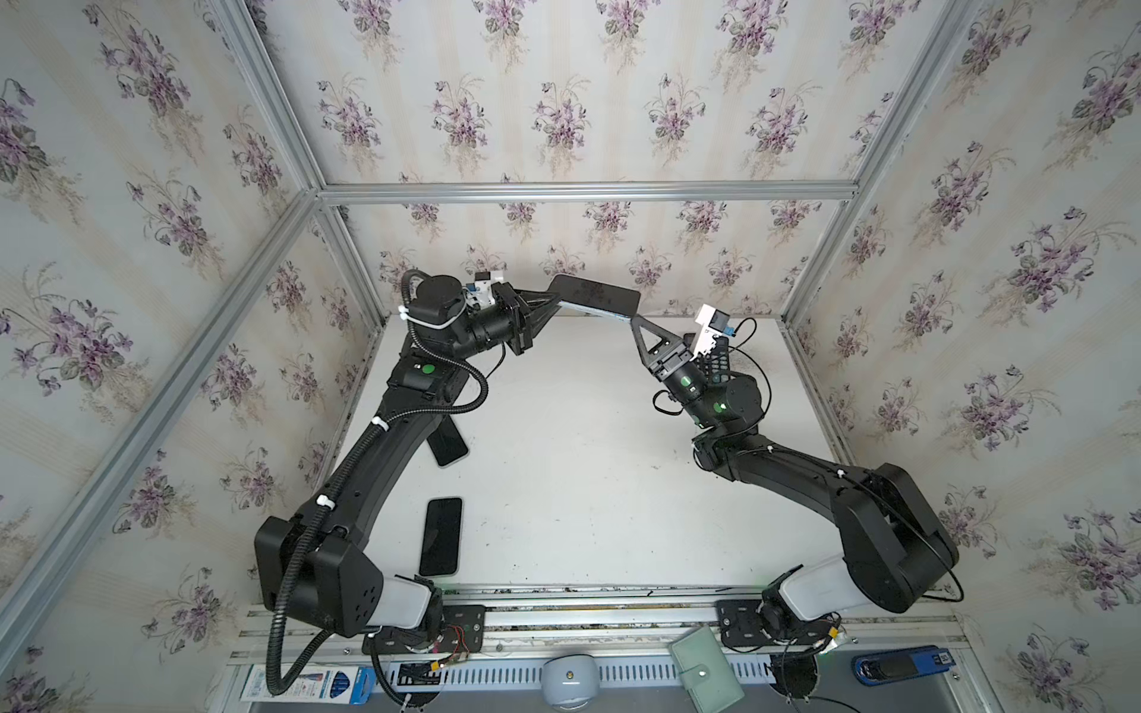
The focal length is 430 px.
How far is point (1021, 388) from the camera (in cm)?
66.7
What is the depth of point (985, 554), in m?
0.72
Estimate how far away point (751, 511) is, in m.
0.85
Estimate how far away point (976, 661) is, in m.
0.72
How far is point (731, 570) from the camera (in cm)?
81.3
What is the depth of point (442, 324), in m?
0.53
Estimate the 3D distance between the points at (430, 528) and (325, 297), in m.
0.59
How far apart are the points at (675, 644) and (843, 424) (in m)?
0.68
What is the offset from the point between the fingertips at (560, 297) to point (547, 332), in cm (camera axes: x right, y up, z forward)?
-2.0, -5.6, -1.4
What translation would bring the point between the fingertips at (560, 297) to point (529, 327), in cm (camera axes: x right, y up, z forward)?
-4.5, -5.0, -4.9
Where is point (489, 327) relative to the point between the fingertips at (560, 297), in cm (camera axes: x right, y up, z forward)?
-9.8, -5.2, -7.3
